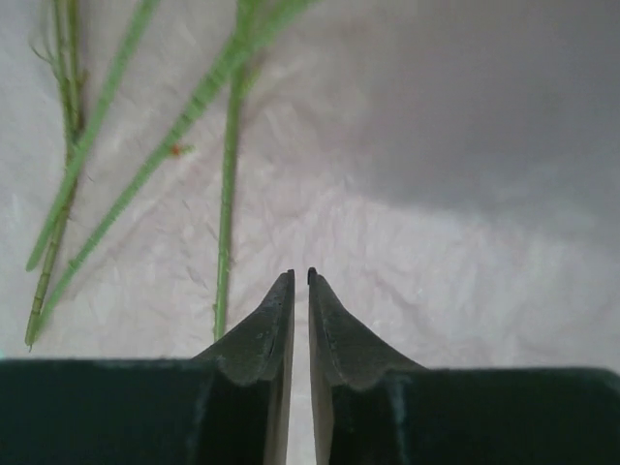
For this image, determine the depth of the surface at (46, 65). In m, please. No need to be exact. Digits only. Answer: 0.22
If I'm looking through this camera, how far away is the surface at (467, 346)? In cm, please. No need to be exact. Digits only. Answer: 19
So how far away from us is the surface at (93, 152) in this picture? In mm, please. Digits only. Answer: 227
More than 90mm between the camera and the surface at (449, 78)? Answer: Yes
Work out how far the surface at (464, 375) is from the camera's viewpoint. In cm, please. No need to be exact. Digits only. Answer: 3
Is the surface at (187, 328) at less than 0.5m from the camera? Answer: Yes
